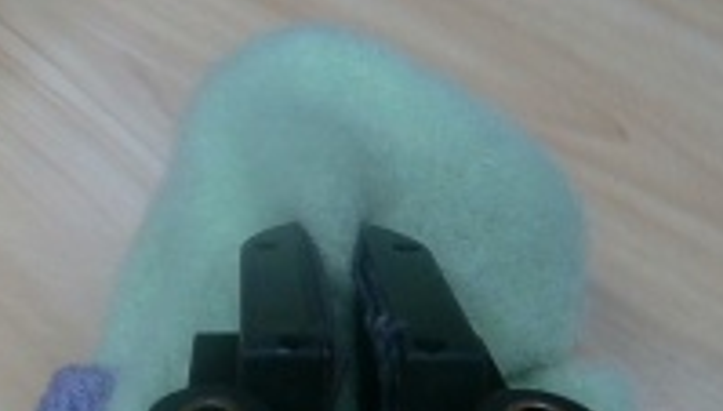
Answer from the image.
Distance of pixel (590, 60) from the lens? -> about 23.8 cm
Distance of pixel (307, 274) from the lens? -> about 9.2 cm
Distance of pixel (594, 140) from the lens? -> about 22.4 cm
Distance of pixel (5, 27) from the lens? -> about 22.4 cm
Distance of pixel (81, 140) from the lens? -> about 20.7 cm
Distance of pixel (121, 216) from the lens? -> about 19.6 cm
